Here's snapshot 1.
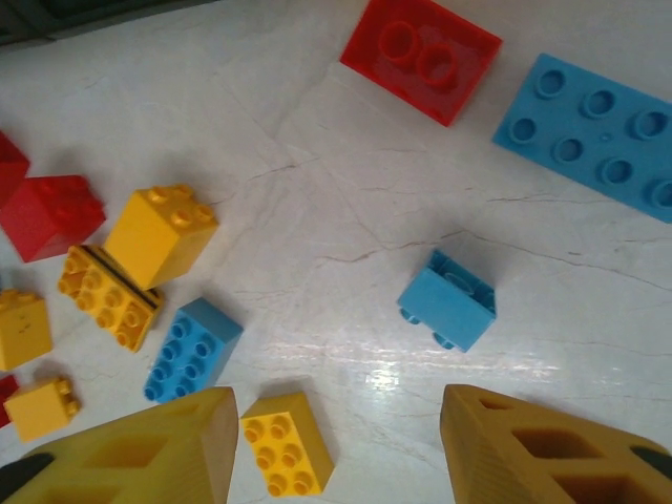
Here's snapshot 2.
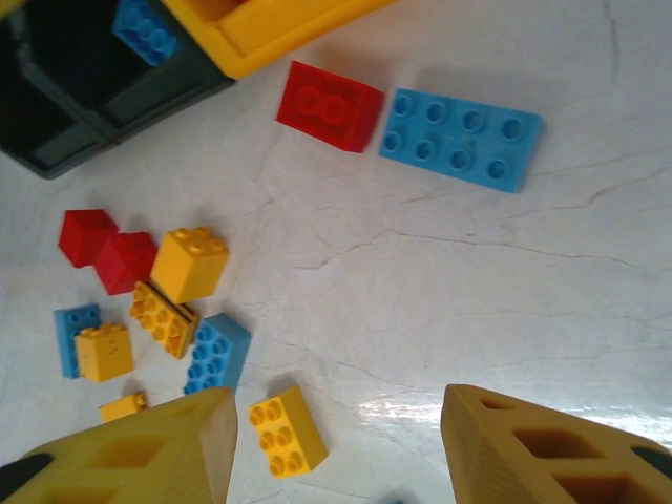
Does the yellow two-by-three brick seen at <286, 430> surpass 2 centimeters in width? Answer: yes
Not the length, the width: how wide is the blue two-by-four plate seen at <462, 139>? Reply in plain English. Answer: To grasp the blue two-by-four plate seen at <462, 139>, the gripper must open about 3.1 centimeters.
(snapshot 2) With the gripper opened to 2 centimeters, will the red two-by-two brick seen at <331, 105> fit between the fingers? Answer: no
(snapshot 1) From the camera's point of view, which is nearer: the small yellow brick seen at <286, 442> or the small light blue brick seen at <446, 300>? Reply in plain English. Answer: The nearer to the camera, of the small yellow brick seen at <286, 442> and the small light blue brick seen at <446, 300>, is the small light blue brick.
